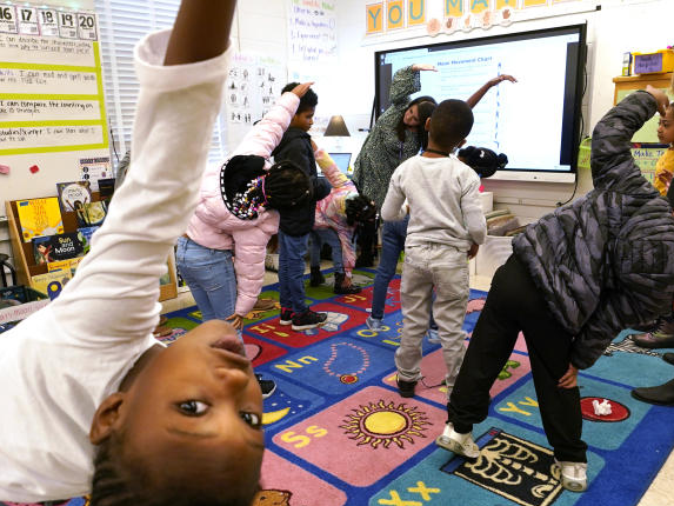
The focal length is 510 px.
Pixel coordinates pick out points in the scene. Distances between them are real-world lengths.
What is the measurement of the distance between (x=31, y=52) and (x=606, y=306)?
3437mm

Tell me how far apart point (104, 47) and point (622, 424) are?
12.7 feet

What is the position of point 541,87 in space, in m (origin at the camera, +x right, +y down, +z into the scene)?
(1.55, -1.28, 4.07)

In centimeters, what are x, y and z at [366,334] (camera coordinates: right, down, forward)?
(16, 49, 315)

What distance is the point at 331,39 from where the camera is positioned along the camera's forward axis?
5250mm

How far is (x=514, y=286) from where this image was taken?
5.80 feet

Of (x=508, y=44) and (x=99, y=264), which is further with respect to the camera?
(x=508, y=44)

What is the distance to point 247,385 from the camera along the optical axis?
633 mm

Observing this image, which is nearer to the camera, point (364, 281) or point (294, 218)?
point (294, 218)

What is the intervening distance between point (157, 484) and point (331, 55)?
207 inches

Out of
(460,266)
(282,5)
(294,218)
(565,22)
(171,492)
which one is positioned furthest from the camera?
(282,5)

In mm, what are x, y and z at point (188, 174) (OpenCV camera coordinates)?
(-162, -85, 534)

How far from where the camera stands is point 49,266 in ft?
10.3

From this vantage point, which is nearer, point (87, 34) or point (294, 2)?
point (87, 34)

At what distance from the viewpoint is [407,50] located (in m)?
4.65

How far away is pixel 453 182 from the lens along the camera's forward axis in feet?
7.21

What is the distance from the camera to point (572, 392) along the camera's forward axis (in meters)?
1.82

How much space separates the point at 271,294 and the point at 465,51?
2.61 m

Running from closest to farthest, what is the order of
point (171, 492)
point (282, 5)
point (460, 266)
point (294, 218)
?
point (171, 492) → point (460, 266) → point (294, 218) → point (282, 5)

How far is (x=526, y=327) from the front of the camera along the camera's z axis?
5.82 feet

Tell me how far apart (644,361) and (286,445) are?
6.40ft

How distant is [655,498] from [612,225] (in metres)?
0.95

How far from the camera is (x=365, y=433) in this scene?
2.16 meters
